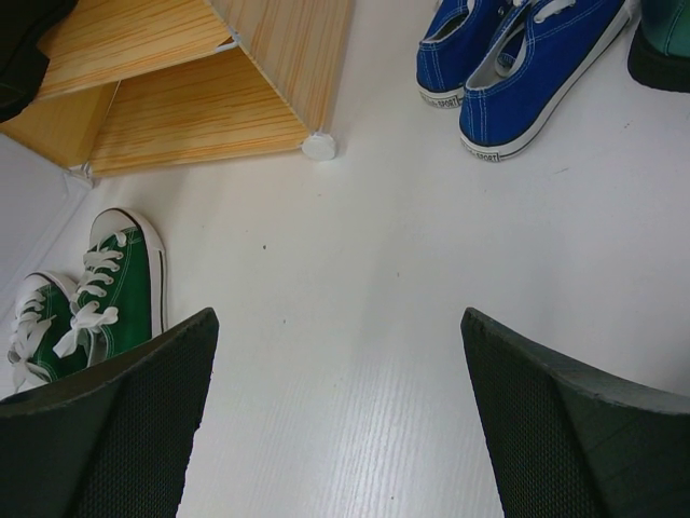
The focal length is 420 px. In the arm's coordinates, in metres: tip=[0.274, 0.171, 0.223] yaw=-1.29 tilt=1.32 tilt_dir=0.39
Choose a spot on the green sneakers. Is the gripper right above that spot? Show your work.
Green sneakers: pixel (97, 291)
Spot straight below the gripper: (451, 392)
Offset right in the image ≈ -0.341 m
Offset up in the image ≈ 0.113 m
Image right, in the arm's axes = (cos(yaw), sin(yaw)) = (cos(-1.29), sin(-1.29)) = (0.277, -0.961)
Image up, in the arm's axes = (-sin(yaw), cos(yaw)) = (0.961, 0.277)
Move = offset right * image right + offset up * image up = -0.341 * (0.277, -0.961) + 0.113 * (0.961, 0.277) = (0.014, 0.359) m
Goal = tip + move = (0.274, 0.171) + (0.014, 0.359) = (0.288, 0.530) m
Length of the move = sqrt(0.014^2 + 0.359^2) = 0.359 m
Lined up (within 0.02 m)? 0.359 >= 0.02, so no
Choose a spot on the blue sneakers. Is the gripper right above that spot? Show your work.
Blue sneakers: pixel (518, 64)
Spot straight below the gripper: (451, 392)
Offset right in the image ≈ 0.095 m
Offset up in the image ≈ 0.243 m
Image right, in the arm's axes = (cos(yaw), sin(yaw)) = (cos(-1.29), sin(-1.29)) = (0.277, -0.961)
Image up, in the arm's axes = (-sin(yaw), cos(yaw)) = (0.961, 0.277)
Move = offset right * image right + offset up * image up = 0.095 * (0.277, -0.961) + 0.243 * (0.961, 0.277) = (0.260, -0.024) m
Goal = tip + move = (0.274, 0.171) + (0.260, -0.024) = (0.534, 0.147) m
Length of the move = sqrt(0.260^2 + (-0.024)^2) = 0.261 m
Lined up (within 0.02 m)? 0.261 >= 0.02, so no
